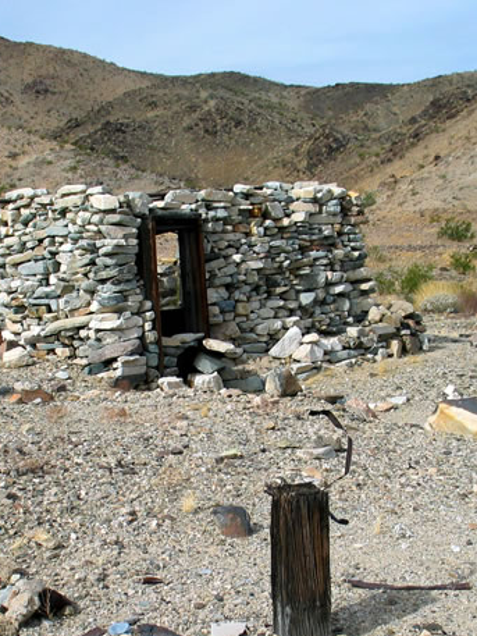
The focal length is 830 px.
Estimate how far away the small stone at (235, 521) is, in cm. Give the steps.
Endpoints: (213, 520), (251, 521)
Actual span ≈ 24.8 cm
Span in the image = √((251 − 213)² + (521 − 520)²) = 38 px
Depth = focal length × actual span ÷ span in the image = 830 × 24.8 ÷ 38 = 541.7 cm
